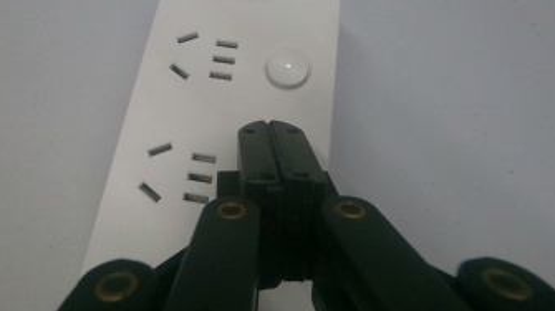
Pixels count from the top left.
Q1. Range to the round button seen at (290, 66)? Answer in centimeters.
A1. 12.1 cm.

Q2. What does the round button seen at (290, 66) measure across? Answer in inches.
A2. 0.6 in.

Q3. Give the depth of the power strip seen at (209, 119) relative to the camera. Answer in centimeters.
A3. 11.6 cm.

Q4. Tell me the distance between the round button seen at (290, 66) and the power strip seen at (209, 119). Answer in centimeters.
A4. 3.3 cm.

